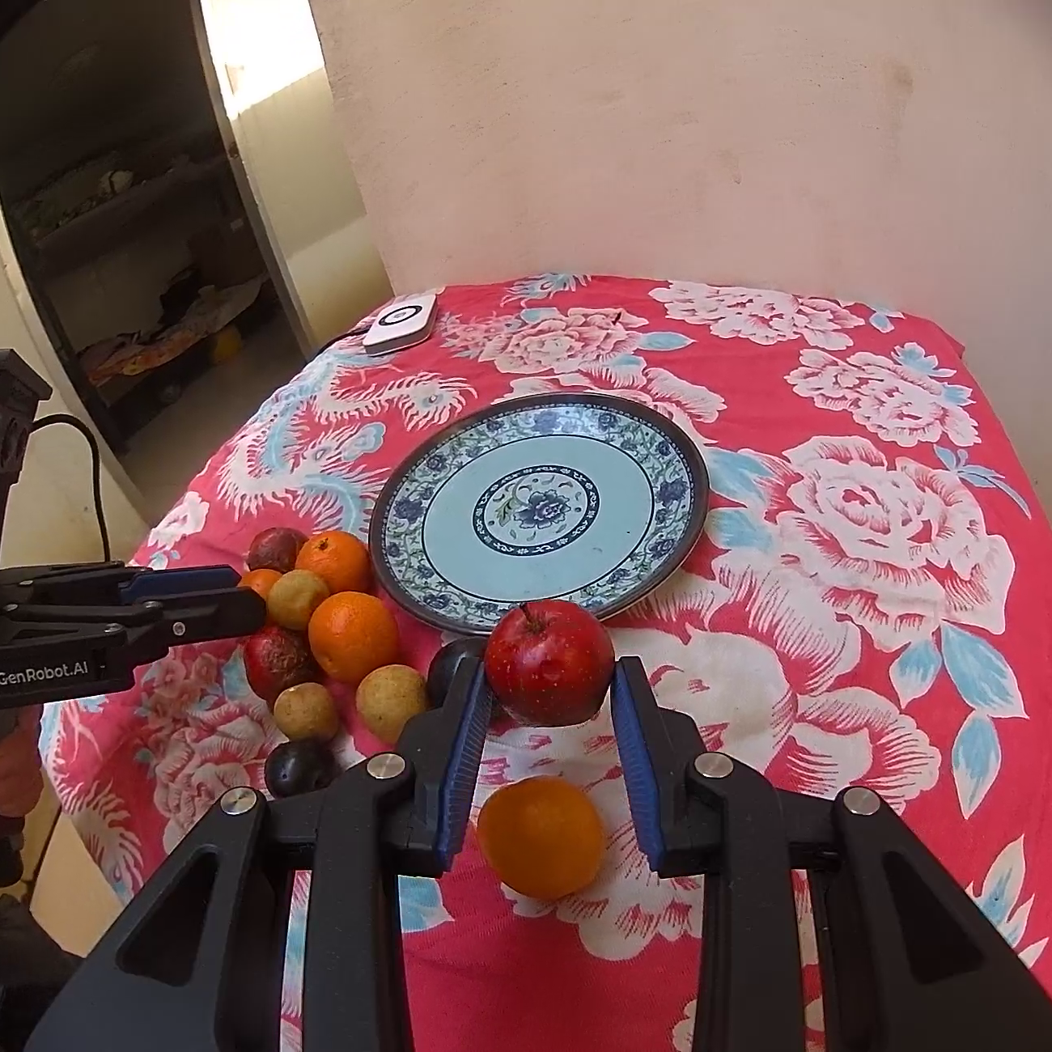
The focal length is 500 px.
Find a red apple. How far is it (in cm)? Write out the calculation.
Location: (549, 674)
Edge pixels: (485, 663), (614, 663)
Apparent size = 614 - 485 = 129 px
Actual size ≈ 3.0 cm
Distance from the camera = focal length · actual size / apparent size = 500 · 3.0 / 129 = 11.6 cm
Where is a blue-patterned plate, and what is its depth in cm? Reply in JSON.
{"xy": [422, 477], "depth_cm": 24.3}
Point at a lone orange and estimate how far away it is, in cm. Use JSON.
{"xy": [541, 835], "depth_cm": 11.0}
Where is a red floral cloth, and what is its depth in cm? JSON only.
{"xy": [875, 566], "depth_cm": 17.1}
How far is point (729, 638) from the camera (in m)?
0.166
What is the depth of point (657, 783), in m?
0.076
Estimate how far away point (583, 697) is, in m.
0.109
